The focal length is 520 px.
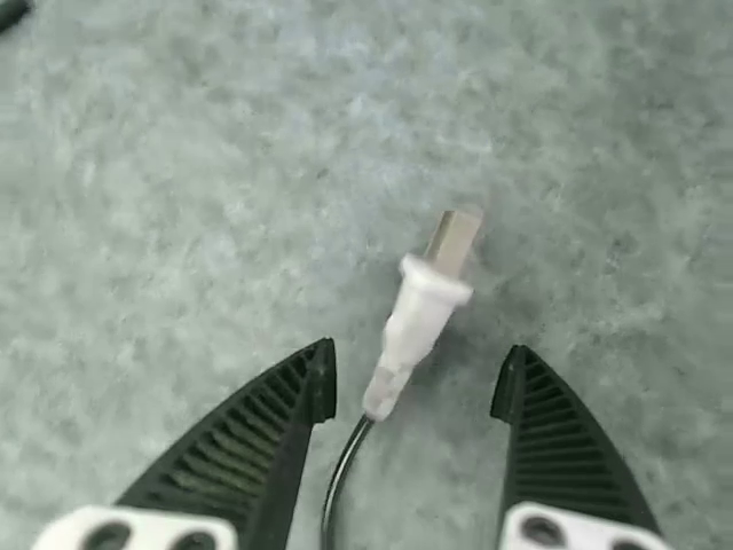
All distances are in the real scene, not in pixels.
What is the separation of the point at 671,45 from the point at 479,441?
111 mm

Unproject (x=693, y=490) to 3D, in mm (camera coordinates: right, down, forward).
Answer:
(86, 57, 134)

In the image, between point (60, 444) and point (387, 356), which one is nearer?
point (387, 356)

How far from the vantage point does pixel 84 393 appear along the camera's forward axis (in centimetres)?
14.5

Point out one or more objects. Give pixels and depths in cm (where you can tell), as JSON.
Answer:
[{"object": "black cord", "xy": [337, 485]}, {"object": "white plug", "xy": [419, 308], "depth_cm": 12.0}]

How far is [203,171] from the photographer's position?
0.140 m

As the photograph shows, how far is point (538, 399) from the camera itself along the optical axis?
0.351ft

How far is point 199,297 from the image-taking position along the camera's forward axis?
142 millimetres

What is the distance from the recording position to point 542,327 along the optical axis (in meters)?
0.135

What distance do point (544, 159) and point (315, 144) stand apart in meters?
0.059

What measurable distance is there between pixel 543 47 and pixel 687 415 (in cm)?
10.0

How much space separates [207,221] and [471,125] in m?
0.074

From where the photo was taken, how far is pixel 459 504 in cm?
13.9

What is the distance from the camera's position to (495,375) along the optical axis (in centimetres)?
13.6

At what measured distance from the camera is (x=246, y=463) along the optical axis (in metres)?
0.088

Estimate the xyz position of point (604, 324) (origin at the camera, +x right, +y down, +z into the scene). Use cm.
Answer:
(6.2, 1.4, 13.4)
